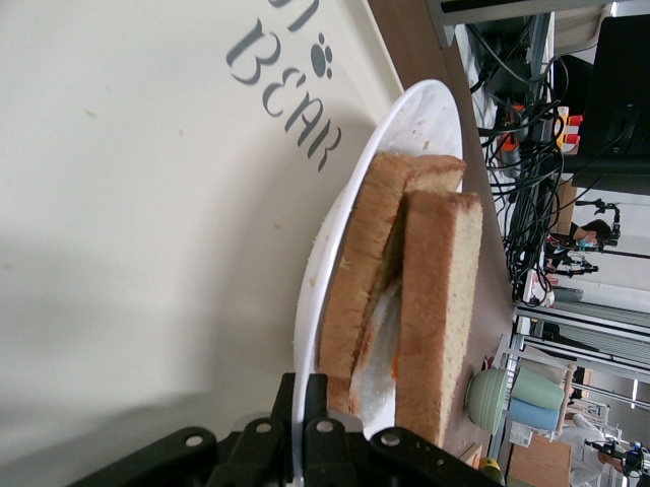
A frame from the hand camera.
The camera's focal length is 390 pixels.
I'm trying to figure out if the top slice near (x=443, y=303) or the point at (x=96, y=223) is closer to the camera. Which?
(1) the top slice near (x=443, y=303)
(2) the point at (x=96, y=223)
2
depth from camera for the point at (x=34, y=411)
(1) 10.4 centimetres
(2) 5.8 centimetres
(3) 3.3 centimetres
1
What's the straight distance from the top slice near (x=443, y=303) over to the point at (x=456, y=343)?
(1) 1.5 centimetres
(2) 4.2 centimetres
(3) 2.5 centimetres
2
